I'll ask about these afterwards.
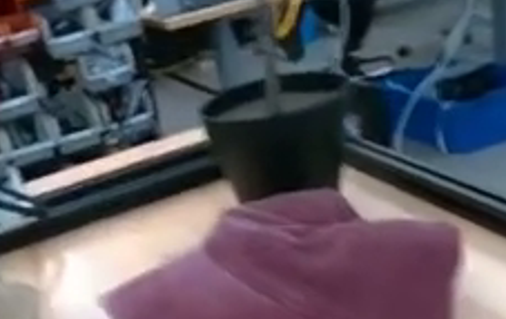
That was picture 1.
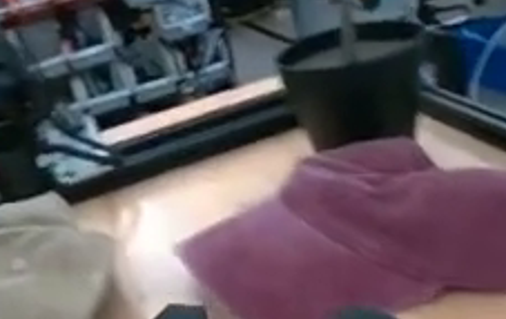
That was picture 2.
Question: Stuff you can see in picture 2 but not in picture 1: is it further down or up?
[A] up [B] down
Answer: [B]

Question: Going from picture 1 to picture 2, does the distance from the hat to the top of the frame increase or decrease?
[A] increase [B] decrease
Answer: [B]

